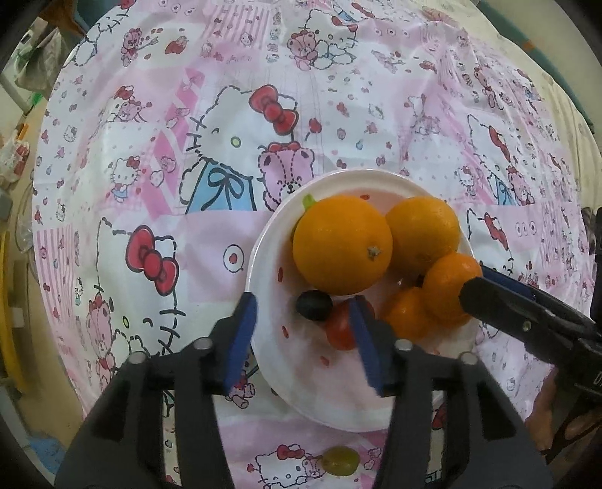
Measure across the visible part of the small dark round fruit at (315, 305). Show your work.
Actual span ≈ 2.3 cm
Opposite edges: (297, 299), (330, 310)
Span in pixels = √((330 - 297)² + (310 - 299)²) = 35 px
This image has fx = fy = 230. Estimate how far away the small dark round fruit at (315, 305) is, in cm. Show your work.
Distance = focal length · actual span / span in pixels = 230 · 2.3 / 35 = 15.1 cm
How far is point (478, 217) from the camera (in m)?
0.190
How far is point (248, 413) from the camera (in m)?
0.127
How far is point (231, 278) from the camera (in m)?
0.144
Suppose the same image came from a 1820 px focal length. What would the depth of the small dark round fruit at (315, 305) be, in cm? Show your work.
Distance = focal length · actual span / span in pixels = 1820 · 2.3 / 35 = 119.6 cm
